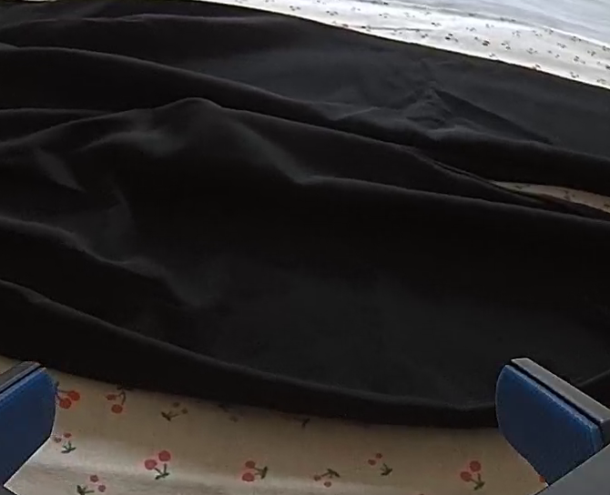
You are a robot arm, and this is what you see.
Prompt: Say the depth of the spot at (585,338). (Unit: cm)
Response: Roughly 40.5 centimetres.

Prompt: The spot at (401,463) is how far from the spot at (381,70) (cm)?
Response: Roughly 38.1 centimetres.

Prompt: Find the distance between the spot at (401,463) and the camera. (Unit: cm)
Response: Roughly 33.4 centimetres.

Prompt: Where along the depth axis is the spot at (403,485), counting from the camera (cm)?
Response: Roughly 32.5 centimetres.

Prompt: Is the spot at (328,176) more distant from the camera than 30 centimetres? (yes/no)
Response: Yes.

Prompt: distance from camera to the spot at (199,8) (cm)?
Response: Roughly 61.3 centimetres.

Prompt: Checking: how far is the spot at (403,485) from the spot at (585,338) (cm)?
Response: Roughly 16.2 centimetres.

